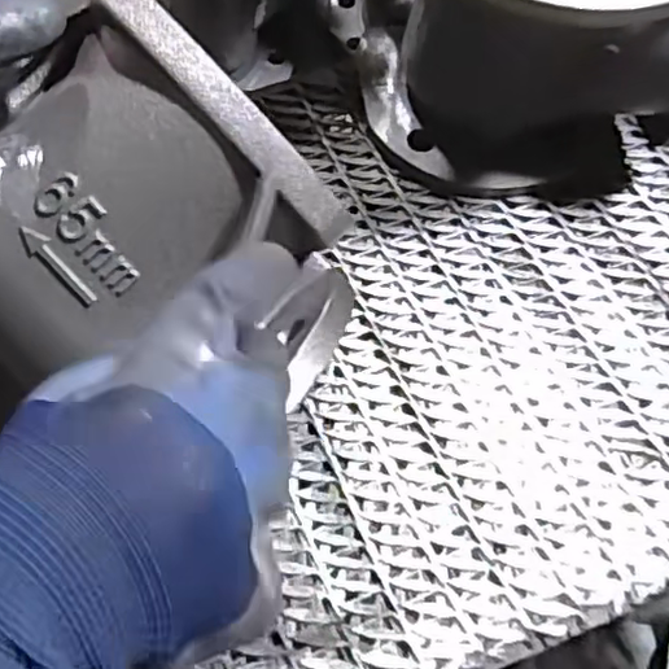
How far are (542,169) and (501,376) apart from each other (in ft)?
0.48

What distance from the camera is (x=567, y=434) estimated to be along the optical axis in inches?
19.61

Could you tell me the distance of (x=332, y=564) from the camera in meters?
0.46

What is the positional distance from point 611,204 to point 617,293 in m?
0.06

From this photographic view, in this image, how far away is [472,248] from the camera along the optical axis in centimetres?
53.3

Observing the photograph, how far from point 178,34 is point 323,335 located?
13.9cm

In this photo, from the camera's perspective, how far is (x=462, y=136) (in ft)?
1.76

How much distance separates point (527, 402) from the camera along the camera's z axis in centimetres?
50.3

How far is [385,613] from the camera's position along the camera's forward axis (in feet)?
1.48

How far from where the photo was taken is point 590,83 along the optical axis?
1.547 ft

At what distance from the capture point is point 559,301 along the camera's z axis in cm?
52.5

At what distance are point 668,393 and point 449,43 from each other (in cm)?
24.9

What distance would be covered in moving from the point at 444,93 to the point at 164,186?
286 millimetres

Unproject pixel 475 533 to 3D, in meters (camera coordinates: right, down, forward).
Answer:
(0.073, 0.106, 0.474)

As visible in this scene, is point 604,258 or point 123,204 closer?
point 123,204

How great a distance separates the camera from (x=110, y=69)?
0.950 feet

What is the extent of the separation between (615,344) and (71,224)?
35.8cm

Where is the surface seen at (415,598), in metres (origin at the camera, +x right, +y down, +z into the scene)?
(0.038, 0.136, 0.456)

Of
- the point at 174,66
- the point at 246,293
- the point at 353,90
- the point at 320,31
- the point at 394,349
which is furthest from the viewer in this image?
the point at 320,31

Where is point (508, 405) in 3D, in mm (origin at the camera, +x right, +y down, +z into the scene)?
(100, 38, 501)

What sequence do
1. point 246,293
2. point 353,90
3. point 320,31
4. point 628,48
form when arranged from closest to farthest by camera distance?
point 246,293
point 628,48
point 353,90
point 320,31

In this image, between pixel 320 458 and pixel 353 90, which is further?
pixel 353 90

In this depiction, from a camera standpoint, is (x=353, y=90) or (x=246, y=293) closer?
(x=246, y=293)
